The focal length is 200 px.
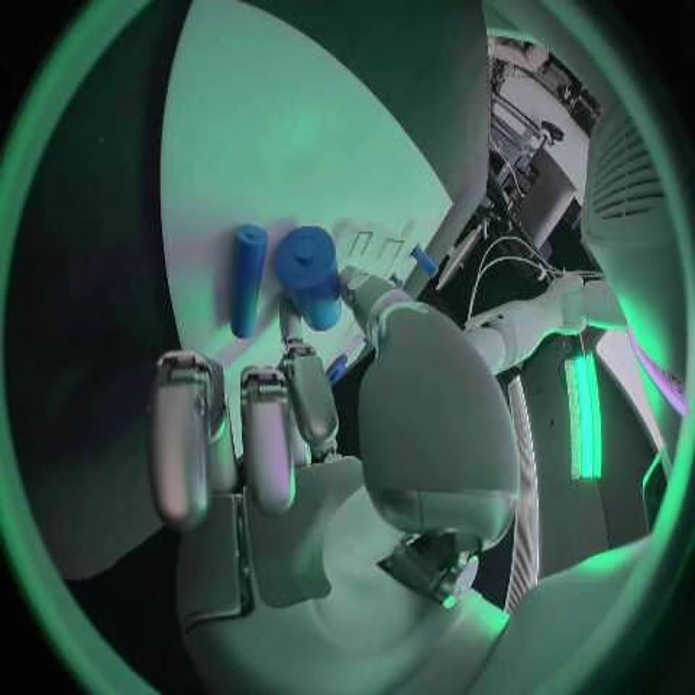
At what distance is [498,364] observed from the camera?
0.304 metres

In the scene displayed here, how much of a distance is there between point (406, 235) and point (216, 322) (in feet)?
0.674

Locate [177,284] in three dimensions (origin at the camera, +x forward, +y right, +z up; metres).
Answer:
(0.065, -0.072, 0.022)

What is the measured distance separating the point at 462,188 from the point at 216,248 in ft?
1.278

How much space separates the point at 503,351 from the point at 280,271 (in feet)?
1.318

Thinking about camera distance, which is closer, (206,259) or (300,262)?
(206,259)

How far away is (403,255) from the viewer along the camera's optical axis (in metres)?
0.237

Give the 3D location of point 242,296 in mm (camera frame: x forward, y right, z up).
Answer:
(83, -47, 19)

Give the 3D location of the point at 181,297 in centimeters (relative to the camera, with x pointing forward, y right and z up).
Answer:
(7.0, -7.4, 1.8)

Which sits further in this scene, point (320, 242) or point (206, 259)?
point (320, 242)

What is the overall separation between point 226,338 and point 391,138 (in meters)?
0.149

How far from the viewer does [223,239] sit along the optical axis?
7.1 centimetres

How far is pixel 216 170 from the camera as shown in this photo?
50mm

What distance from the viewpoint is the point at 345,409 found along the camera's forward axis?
0.538 metres

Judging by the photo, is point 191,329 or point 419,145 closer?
point 191,329

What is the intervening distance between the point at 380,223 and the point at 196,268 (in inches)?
5.69

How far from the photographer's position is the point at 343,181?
0.324ft

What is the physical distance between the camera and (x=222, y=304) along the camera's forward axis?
93 millimetres

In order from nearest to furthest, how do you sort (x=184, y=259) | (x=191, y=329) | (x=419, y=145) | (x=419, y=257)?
(x=184, y=259) → (x=191, y=329) → (x=419, y=145) → (x=419, y=257)

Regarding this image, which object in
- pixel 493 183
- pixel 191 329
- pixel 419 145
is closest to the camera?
pixel 191 329

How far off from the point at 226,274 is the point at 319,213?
0.059 metres

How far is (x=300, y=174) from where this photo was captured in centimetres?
7.8

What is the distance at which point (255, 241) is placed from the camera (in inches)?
2.80
